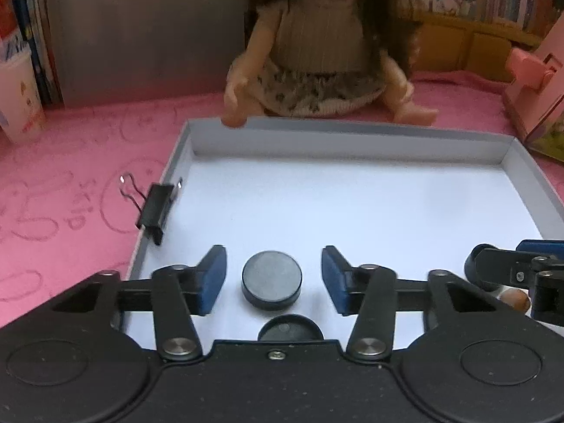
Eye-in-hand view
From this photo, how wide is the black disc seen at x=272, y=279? About 3cm.
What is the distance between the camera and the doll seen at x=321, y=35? About 28cm.
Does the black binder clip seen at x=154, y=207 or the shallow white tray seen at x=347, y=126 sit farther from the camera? The shallow white tray.
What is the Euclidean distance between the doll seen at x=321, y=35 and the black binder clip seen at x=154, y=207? About 22cm.
